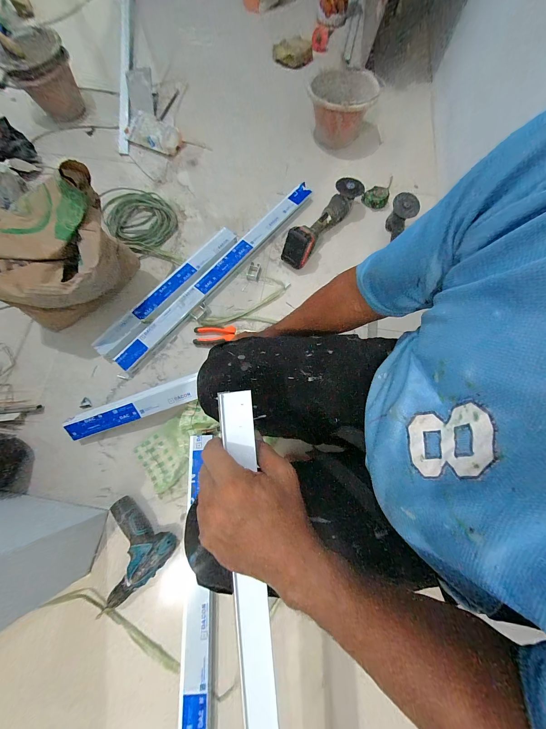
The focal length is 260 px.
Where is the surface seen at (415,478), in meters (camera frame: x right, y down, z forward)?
(0.139, 0.111, 0.249)

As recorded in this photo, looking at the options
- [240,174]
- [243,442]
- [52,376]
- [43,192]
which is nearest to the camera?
[243,442]

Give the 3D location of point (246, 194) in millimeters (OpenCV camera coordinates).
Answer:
(-125, -787, 1185)

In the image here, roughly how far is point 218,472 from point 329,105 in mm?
1238

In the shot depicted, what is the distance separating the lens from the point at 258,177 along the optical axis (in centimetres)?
120.0

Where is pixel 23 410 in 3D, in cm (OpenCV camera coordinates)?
(-71.6, 13.1, 73.3)

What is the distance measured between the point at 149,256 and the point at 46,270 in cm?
31.7

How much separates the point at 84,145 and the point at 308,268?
3.394 feet

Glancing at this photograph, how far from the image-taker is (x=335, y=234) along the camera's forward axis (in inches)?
36.58

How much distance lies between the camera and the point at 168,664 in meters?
0.579

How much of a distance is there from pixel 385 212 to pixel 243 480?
1.087m

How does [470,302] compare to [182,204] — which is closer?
[470,302]

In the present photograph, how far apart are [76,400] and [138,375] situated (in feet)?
0.604

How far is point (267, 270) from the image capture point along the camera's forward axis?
88.2 cm

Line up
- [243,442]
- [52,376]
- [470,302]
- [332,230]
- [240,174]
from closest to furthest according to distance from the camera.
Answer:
[470,302] → [243,442] → [52,376] → [332,230] → [240,174]

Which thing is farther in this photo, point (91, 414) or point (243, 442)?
point (91, 414)

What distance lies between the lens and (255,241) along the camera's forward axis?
2.916 feet

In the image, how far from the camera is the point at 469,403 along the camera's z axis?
0.680 ft

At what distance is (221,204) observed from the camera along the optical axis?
114.2cm

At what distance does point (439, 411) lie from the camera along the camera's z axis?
242mm

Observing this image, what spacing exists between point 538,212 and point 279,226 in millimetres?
858

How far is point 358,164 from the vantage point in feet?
3.582

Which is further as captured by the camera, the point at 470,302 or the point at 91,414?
the point at 91,414
